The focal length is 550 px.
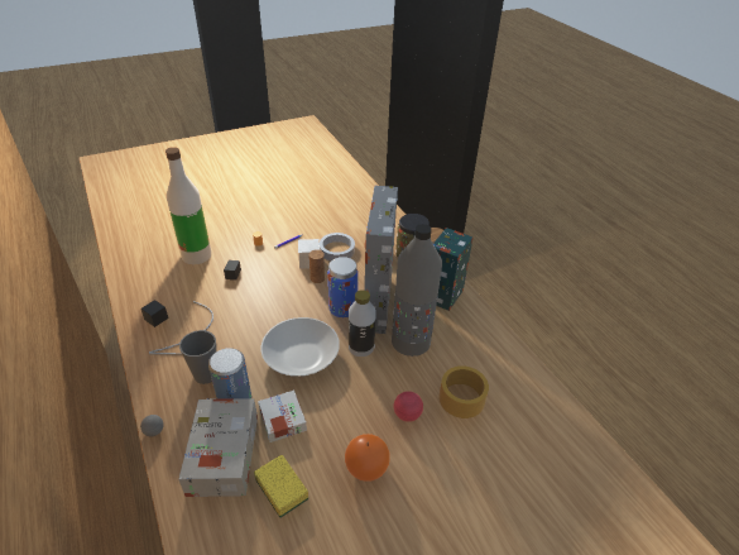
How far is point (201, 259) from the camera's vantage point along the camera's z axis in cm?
141.9

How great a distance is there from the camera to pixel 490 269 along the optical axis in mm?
2831

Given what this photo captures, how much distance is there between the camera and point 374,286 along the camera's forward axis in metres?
1.162

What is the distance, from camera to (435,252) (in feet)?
3.479

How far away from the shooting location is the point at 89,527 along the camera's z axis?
1.153 metres

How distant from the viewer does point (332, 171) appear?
1787mm

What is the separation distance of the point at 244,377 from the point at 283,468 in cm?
18.5

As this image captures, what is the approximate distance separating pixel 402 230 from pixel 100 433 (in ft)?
3.481

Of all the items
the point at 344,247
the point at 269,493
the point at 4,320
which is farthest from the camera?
the point at 344,247

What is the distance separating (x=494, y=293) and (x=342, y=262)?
161.3 centimetres

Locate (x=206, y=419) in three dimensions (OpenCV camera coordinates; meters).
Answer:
(-0.294, 0.256, 1.005)

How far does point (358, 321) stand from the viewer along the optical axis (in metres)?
1.132

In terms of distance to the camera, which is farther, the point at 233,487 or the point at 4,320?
the point at 4,320

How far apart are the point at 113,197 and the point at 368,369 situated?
38.54 inches

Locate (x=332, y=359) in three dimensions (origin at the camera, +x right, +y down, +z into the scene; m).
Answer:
(-0.076, 0.170, 1.148)

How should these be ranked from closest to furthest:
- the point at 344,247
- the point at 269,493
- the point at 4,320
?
the point at 269,493, the point at 4,320, the point at 344,247

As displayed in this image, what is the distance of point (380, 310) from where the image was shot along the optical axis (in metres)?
1.206

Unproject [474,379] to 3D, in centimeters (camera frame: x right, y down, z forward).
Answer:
(21.5, 20.9, 112.8)

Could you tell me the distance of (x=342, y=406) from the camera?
1.104 metres

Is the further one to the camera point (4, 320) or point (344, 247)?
point (344, 247)

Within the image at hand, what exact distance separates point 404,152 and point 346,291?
1601 millimetres

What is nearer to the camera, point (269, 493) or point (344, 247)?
point (269, 493)

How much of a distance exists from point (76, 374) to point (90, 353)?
0.395 metres
